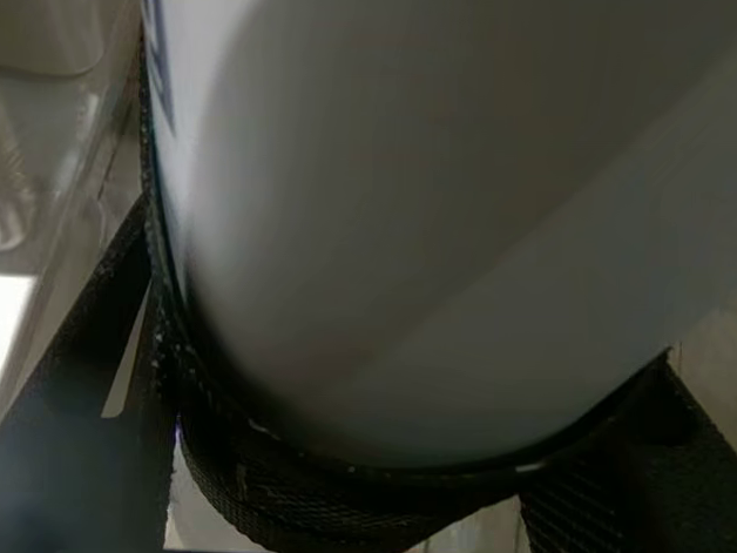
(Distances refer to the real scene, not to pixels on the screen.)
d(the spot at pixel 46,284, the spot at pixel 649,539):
31.7 cm
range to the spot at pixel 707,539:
7.6 cm
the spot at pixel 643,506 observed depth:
7.8 cm
